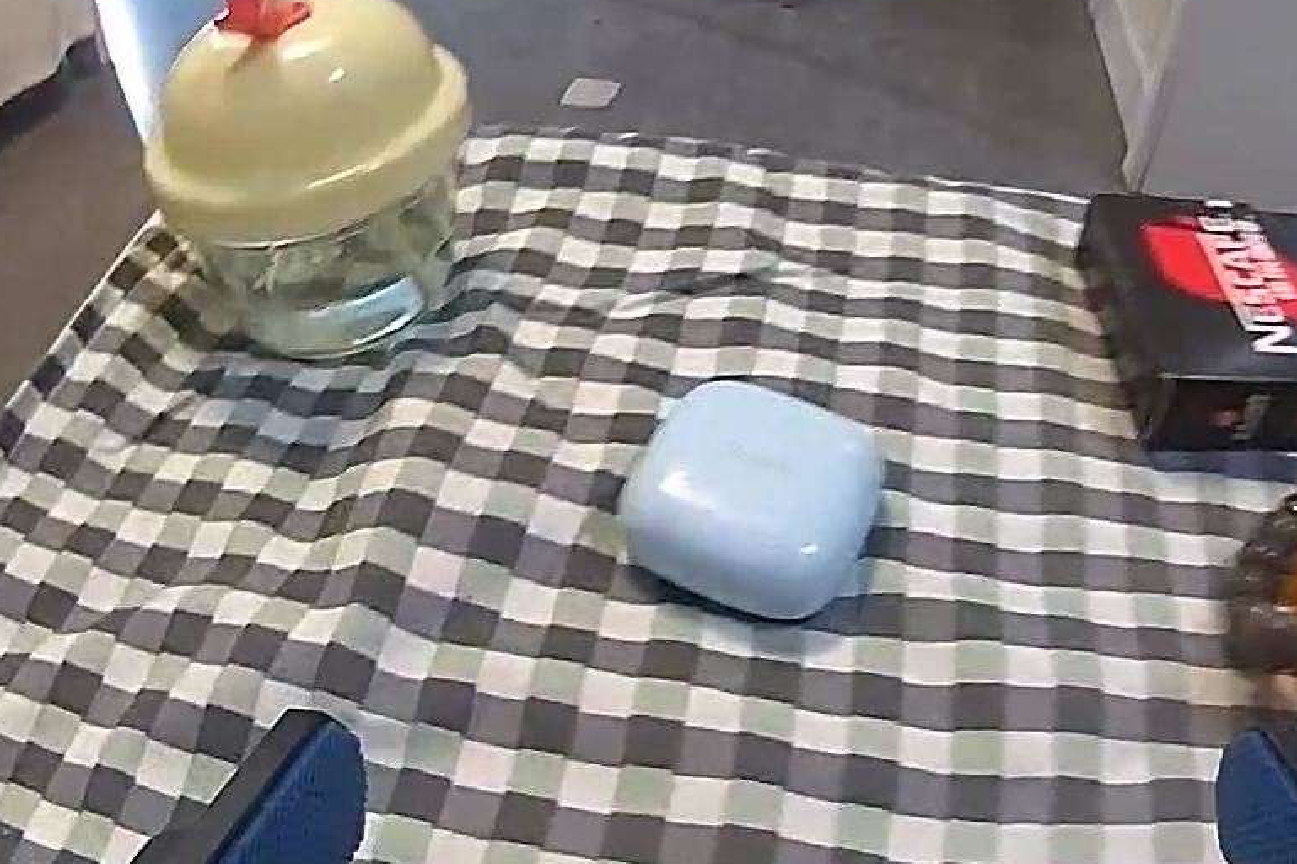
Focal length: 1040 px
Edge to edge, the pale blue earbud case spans 4.8 centimeters.
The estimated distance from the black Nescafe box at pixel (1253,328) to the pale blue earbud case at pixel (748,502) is 14.0 centimeters.
